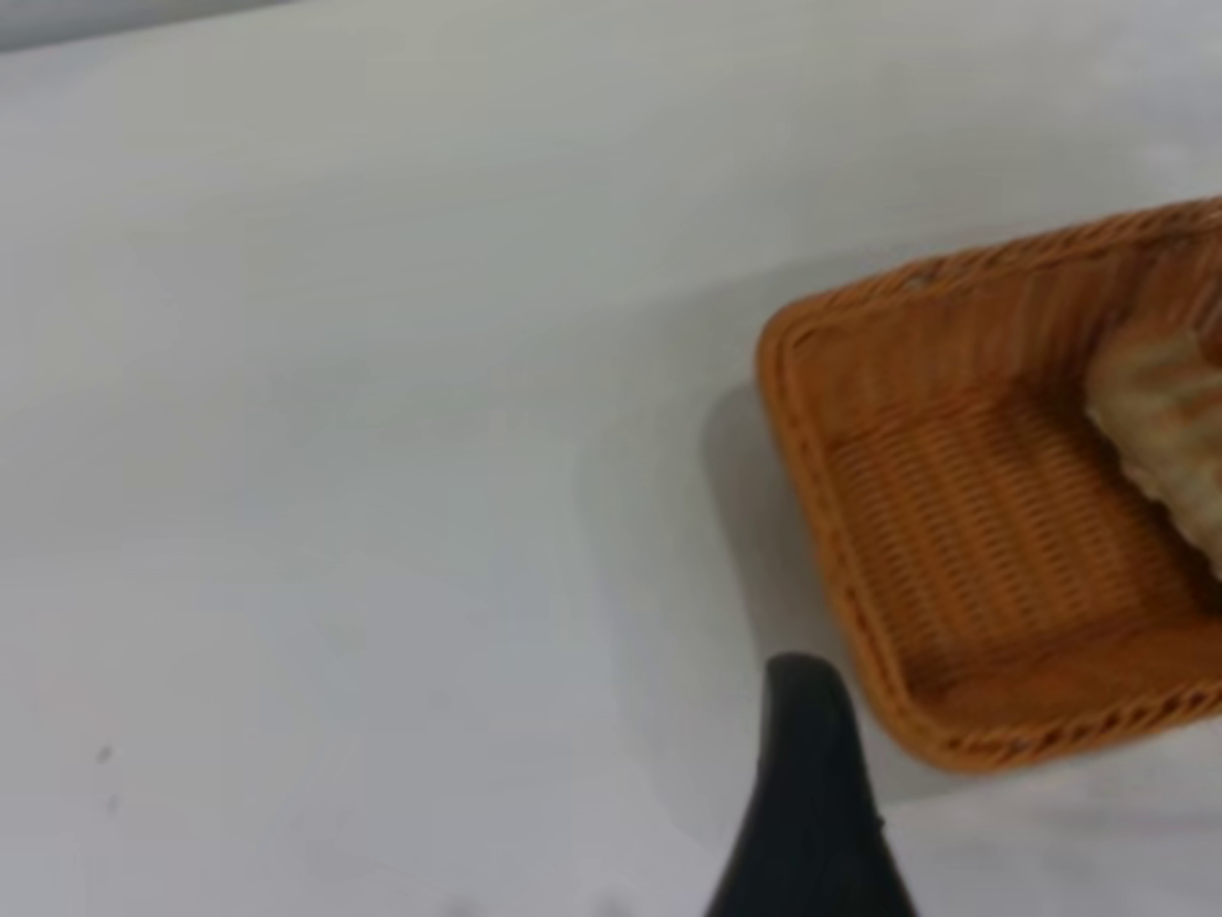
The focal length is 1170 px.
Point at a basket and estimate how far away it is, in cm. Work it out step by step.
Location: (1028, 612)
Opposite edges: (980, 249), (1094, 748)
Span in pixels = √((1094 − 980)² + (748 − 249)²) = 512 px
Physical span ≈ 21.0 cm
Depth = focal length × physical span / span in pixels = 1170 × 21.0 / 512 = 48.0 cm
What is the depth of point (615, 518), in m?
0.533
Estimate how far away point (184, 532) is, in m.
0.510
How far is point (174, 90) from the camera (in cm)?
59.2
